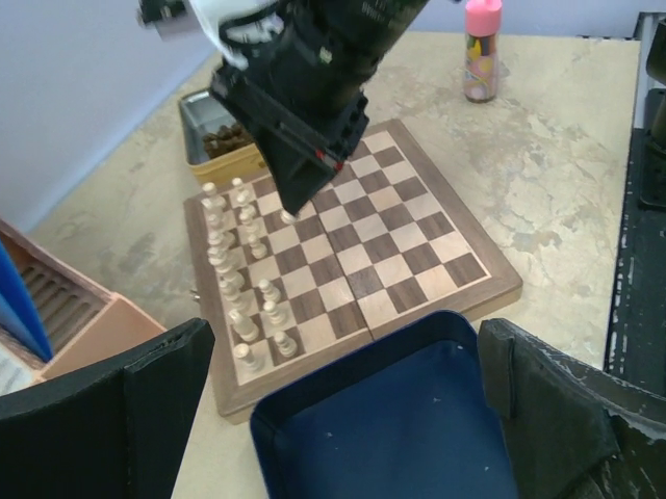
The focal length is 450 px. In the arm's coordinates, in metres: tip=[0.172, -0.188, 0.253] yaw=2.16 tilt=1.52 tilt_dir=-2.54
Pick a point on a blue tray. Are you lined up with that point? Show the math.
Blue tray: at (378, 428)
Where the gripper would land, going straight down: (420, 487)
Gap right in the picture ≈ -0.031 m
Gap up in the picture ≈ 0.045 m
Picture right, in the arm's axes = (cos(yaw), sin(yaw)) = (cos(2.16), sin(2.16)) = (-0.556, 0.831)
Picture up, in the arm's axes = (-sin(yaw), cos(yaw)) = (-0.831, -0.556)
Move = gap right × picture right + gap up × picture up = -0.031 × (-0.556, 0.831) + 0.045 × (-0.831, -0.556) = (-0.020, -0.051) m
Goal = tip + move = (0.172, -0.188) + (-0.020, -0.051) = (0.152, -0.239) m
Distance to move = √((-0.020)² + (-0.051)²) = 0.055 m
Lined up (within 0.02 m)? 0.055 ≥ 0.02, so no
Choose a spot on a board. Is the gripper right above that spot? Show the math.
Board: at (384, 257)
Where the gripper would land, going straight down: (420, 487)
Gap right in the picture ≈ -0.020 m
Gap up in the picture ≈ 0.201 m
Picture right, in the arm's axes = (cos(yaw), sin(yaw)) = (cos(2.16), sin(2.16)) = (-0.556, 0.831)
Picture up, in the arm's axes = (-sin(yaw), cos(yaw)) = (-0.831, -0.556)
Move = gap right × picture right + gap up × picture up = -0.020 × (-0.556, 0.831) + 0.201 × (-0.831, -0.556) = (-0.156, -0.128) m
Goal = tip + move = (0.172, -0.188) + (-0.156, -0.128) = (0.016, -0.316) m
Distance to move = √((-0.156)² + (-0.128)²) = 0.202 m
Lined up (within 0.02 m)? 0.202 ≥ 0.02, so no
